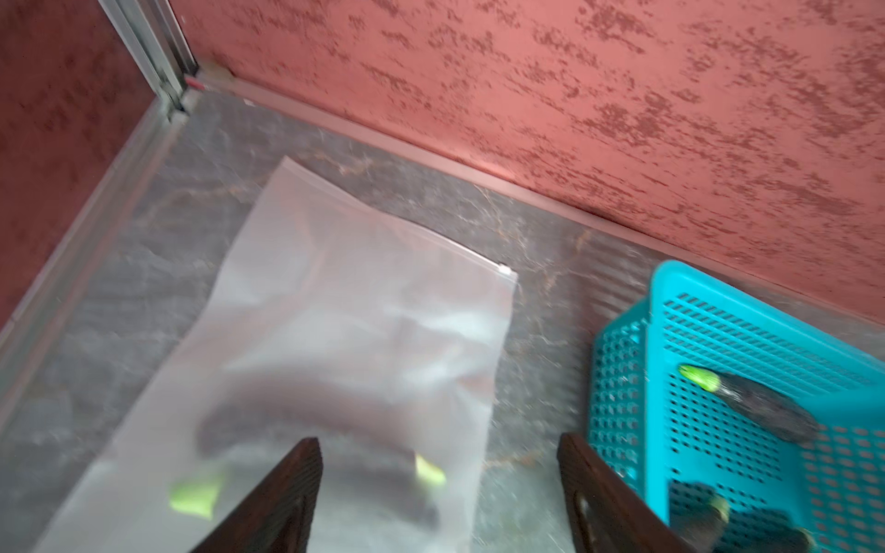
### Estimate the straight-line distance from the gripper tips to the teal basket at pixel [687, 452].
0.369 metres.

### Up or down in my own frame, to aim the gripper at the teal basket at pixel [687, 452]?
Down.

